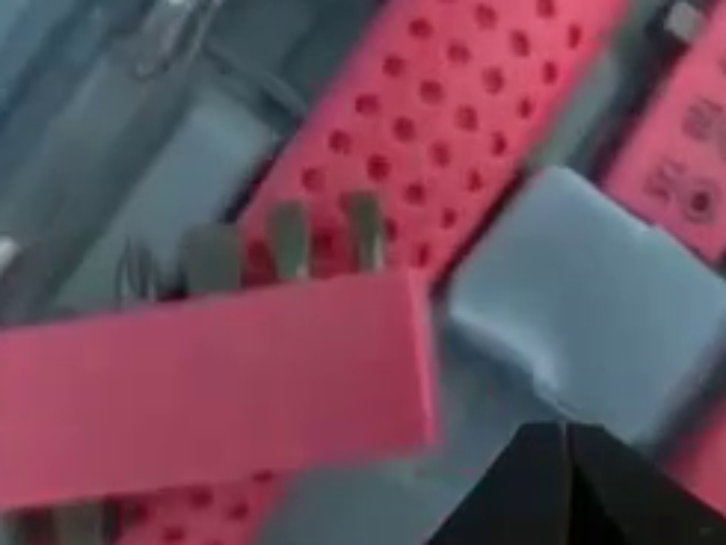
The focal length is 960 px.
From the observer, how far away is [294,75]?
0.371 feet

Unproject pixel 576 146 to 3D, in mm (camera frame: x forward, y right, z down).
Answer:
(114, 26, -15)

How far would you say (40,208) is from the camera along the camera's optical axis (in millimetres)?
108

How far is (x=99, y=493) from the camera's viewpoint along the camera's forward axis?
0.095 meters

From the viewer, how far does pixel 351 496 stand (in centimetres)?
11.6

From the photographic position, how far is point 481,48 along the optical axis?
104mm

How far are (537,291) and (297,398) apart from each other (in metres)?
0.031

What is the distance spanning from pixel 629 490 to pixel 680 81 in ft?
0.165

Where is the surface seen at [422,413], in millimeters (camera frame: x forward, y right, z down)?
(92, 6, 14)

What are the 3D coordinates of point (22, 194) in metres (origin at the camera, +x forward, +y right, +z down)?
(0.108, -0.036, -0.008)

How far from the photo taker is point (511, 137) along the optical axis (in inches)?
4.15

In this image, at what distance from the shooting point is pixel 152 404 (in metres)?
0.094

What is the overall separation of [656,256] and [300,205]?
0.041 meters

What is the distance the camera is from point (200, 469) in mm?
94

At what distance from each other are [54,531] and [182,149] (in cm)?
4.3

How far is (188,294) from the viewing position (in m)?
0.103

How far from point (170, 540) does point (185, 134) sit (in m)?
0.044
